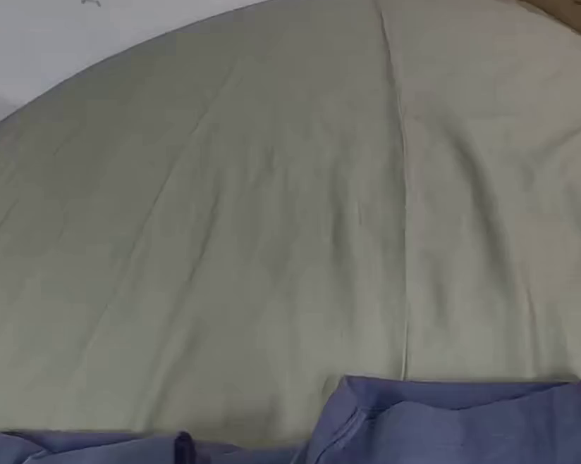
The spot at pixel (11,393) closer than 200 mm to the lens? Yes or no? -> no
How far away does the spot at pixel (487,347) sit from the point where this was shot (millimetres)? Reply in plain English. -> 200 mm from the camera.
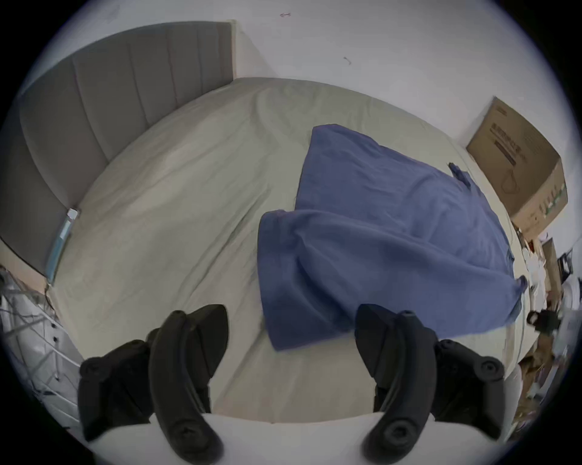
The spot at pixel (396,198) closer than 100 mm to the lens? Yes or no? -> no
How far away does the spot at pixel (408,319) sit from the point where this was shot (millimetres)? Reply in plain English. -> 62 mm from the camera.
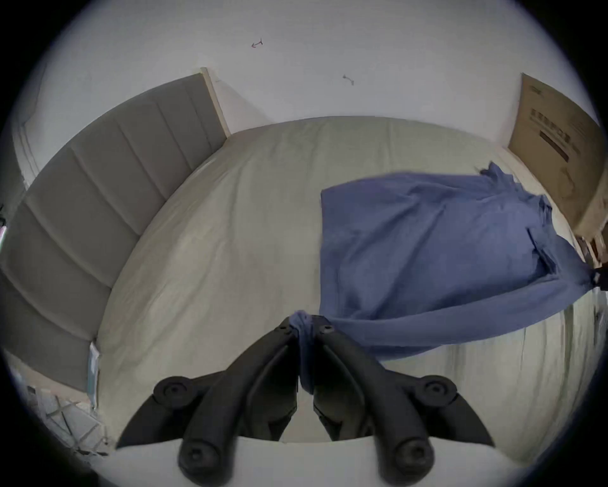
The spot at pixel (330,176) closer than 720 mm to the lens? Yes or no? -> yes
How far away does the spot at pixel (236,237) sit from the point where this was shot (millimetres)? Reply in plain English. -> 272 mm from the camera.
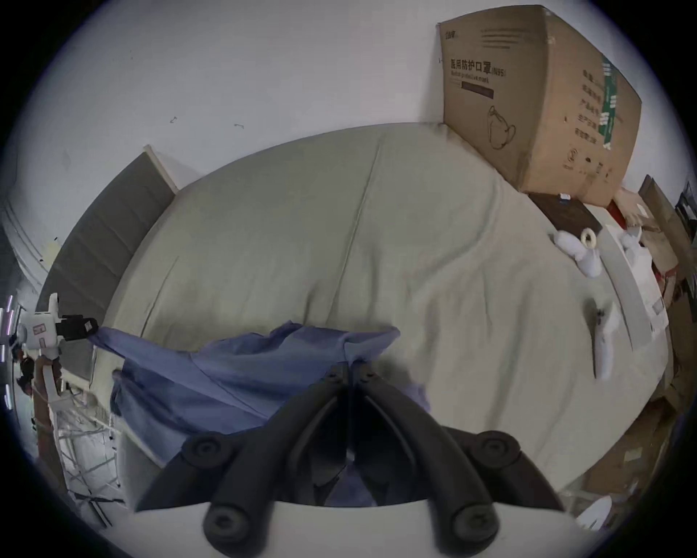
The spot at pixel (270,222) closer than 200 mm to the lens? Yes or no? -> no
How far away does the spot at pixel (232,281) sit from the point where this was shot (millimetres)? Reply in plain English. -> 349 mm from the camera.
